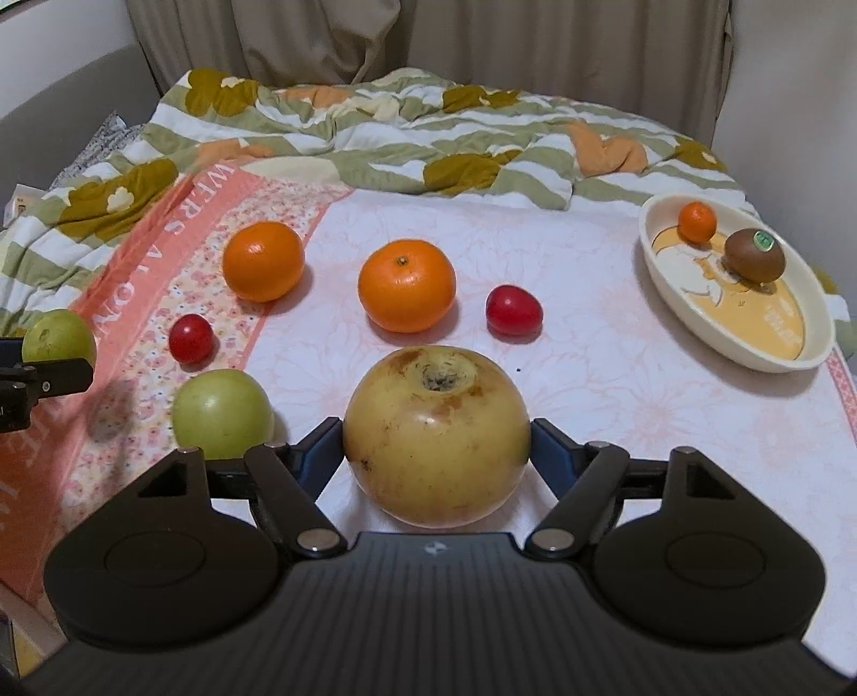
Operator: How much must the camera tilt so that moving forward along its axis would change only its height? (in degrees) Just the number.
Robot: 37
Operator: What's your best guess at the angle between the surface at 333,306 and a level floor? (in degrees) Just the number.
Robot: 0
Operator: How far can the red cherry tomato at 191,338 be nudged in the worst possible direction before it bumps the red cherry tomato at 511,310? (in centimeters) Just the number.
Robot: 17
